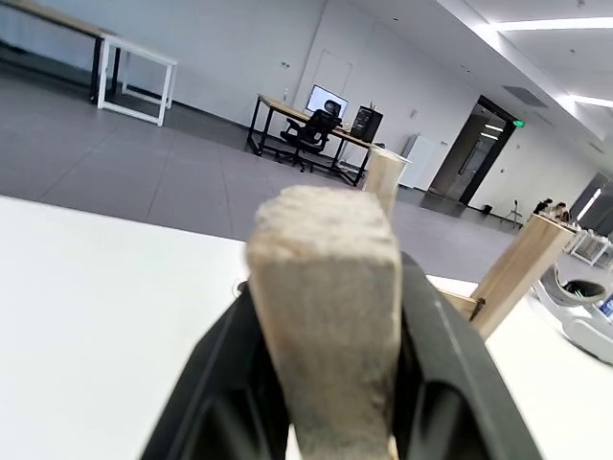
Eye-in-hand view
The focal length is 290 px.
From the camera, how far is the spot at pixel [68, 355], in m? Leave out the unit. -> 0.232
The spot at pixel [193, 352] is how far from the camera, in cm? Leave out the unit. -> 6.0
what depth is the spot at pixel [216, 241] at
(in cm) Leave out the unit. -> 45.6
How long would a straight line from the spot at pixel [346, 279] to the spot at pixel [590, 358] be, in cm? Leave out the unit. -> 88.7
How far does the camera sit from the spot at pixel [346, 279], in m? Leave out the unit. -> 0.053
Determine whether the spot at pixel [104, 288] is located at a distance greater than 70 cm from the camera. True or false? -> false
